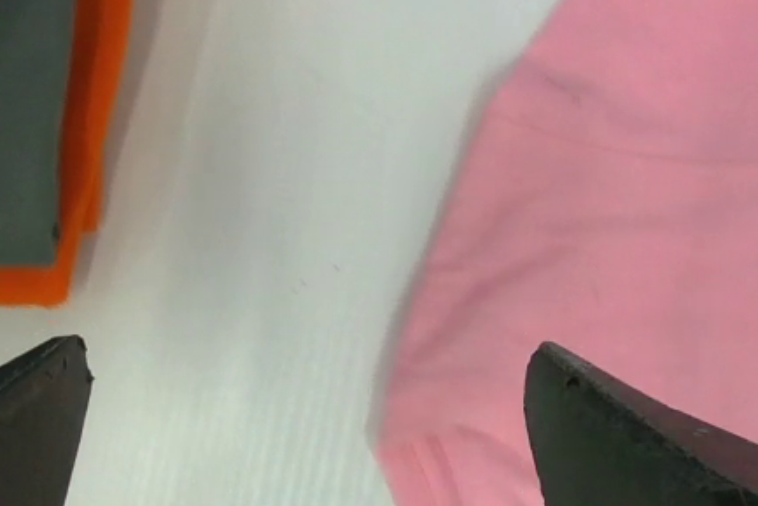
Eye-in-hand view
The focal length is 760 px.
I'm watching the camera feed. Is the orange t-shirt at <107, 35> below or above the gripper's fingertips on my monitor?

Above

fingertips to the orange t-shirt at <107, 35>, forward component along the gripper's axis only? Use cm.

15cm

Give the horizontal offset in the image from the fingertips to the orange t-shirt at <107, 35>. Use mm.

Left 66mm

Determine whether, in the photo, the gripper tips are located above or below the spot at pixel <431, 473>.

Above

